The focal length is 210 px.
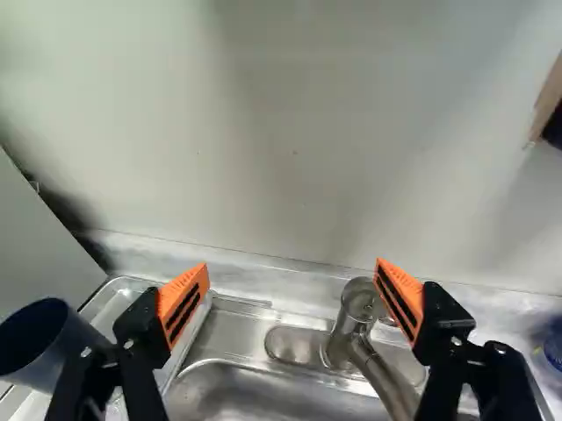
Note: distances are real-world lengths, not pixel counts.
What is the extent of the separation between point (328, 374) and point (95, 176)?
0.50 meters

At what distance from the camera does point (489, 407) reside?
87mm

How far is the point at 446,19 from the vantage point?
0.17m

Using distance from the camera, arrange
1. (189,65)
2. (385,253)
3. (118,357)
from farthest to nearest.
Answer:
(385,253) > (189,65) > (118,357)

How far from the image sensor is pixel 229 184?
31.1cm

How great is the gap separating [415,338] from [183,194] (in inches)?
13.59

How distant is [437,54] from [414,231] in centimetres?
20.9

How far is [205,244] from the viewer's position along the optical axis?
1.345ft

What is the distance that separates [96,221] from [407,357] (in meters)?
0.65

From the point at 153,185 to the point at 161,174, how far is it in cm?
3.3

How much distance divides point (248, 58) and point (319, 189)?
0.545 feet

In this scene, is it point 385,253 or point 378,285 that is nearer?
point 378,285

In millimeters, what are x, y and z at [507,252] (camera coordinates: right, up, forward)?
(315, -47, 294)

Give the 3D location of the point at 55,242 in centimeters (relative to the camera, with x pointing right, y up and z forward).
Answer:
(-37.7, -3.8, 33.2)

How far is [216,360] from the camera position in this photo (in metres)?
0.35

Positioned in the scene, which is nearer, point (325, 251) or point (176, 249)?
point (325, 251)

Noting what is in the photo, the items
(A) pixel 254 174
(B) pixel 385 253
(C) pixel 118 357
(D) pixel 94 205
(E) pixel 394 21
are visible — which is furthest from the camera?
(D) pixel 94 205

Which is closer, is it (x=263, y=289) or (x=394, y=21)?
(x=394, y=21)

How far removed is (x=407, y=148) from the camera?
23.4 centimetres

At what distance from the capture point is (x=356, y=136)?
0.774ft

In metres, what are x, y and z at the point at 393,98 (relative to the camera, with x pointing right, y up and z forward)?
(0.105, 0.120, 0.207)

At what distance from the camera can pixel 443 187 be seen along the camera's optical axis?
25.3 centimetres

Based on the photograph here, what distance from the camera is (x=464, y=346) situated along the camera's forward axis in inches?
3.95
